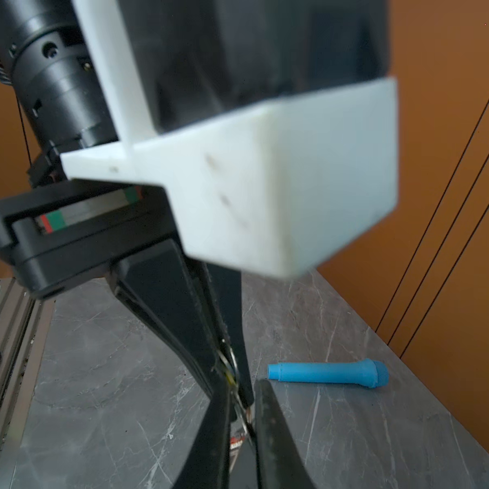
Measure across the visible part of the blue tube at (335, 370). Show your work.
Actual span ≈ 22.8 cm
Opposite edges: (268, 366), (388, 374)
Span in the image = sqrt((388 - 268)^2 + (374 - 366)^2) = 120 px
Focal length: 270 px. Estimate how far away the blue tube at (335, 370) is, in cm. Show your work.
Distance from the camera = focal length * actual span / span in the image = 270 * 22.8 / 120 = 51.3 cm
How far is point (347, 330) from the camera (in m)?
0.66
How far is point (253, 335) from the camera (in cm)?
60.5
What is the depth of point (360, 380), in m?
0.52
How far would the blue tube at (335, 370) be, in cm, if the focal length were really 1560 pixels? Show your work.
Distance from the camera = focal length * actual span / span in the image = 1560 * 22.8 / 120 = 296.4 cm
